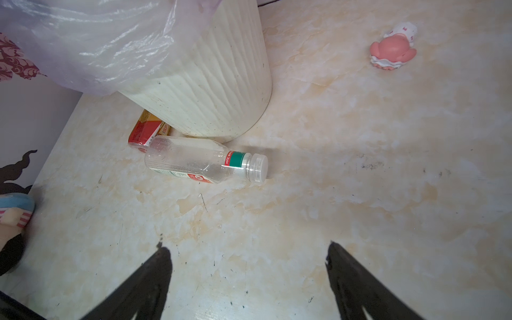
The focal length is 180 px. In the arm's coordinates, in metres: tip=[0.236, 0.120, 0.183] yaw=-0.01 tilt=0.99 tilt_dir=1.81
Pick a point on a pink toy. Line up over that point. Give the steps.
Pink toy: pixel (392, 52)
Going straight down, the gripper lands at: (295, 255)
Offset right in the picture ~ 0.176 m
Offset up in the picture ~ 0.257 m
Picture right, in the arm's axes = (cos(yaw), sin(yaw)) = (cos(-0.01), sin(-0.01)) = (1.000, -0.010)
Picture up, in the arm's axes = (-sin(yaw), cos(yaw)) = (0.010, 1.000)
Move = offset right * picture right + offset up * picture up = 0.176 * (1.000, -0.010) + 0.257 * (0.010, 1.000) = (0.179, 0.255) m
Goal = tip + move = (0.236, 0.120) + (0.179, 0.255) = (0.415, 0.375) m
Length of the move = sqrt(0.179**2 + 0.255**2) = 0.312 m
Already lined up (within 0.02 m)? 0.312 >= 0.02, so no
